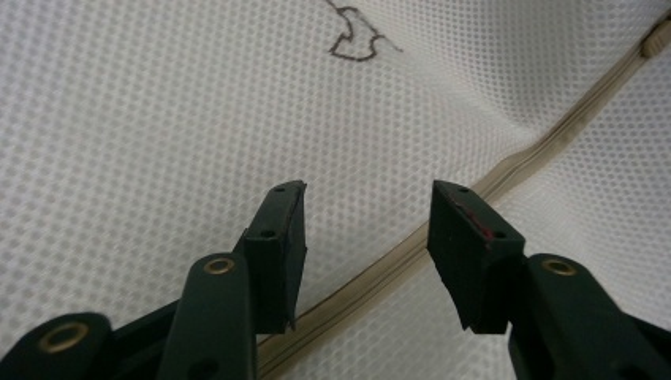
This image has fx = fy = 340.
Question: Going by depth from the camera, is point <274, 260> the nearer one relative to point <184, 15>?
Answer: yes

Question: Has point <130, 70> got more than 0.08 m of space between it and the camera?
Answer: yes

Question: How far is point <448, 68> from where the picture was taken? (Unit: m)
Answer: 0.238 m

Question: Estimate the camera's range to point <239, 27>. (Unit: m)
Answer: 0.190 m

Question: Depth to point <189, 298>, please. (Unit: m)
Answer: 0.063 m

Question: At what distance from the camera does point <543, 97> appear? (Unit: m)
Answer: 0.236 m

